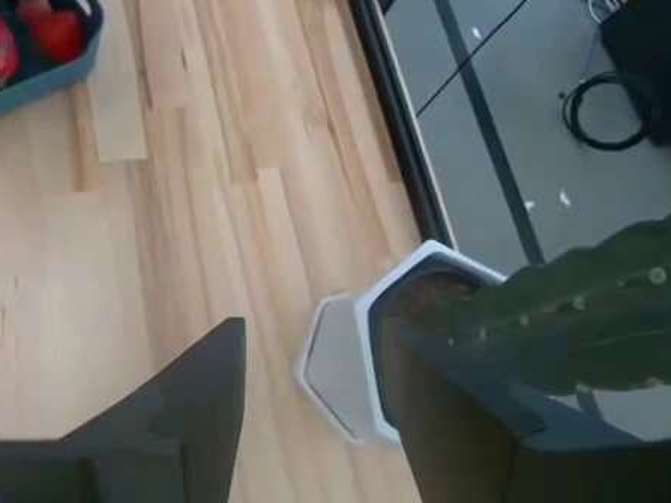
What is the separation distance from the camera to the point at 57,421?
1.081ft

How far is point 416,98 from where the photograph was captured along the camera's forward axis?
173.2 cm

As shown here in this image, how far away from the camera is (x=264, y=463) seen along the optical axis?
1.254ft

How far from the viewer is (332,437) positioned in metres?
0.410

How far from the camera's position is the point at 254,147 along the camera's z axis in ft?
1.502

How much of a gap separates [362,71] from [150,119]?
9.41 inches

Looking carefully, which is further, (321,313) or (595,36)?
(595,36)

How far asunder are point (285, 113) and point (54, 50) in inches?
8.42

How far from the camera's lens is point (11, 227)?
1.155 feet

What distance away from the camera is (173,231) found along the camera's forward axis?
0.404 metres

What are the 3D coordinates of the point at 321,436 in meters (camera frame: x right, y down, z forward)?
(-0.012, 0.153, 0.407)

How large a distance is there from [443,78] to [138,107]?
5.157 feet

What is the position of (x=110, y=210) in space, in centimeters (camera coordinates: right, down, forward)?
(-18.8, -3.4, 38.7)

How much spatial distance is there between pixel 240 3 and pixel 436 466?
526mm

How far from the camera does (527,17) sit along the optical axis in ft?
6.878

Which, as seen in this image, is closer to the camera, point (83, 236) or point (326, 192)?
point (83, 236)

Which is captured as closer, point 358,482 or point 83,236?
point 83,236

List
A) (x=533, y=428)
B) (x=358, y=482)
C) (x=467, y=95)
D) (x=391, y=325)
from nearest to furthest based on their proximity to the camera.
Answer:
(x=533, y=428), (x=391, y=325), (x=358, y=482), (x=467, y=95)

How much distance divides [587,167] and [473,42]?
0.639 m

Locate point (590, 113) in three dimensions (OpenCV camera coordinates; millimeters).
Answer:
(982, -538, 2021)

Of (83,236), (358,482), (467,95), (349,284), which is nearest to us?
(83,236)

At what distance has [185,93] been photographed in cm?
44.6

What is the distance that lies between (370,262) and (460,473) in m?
0.397
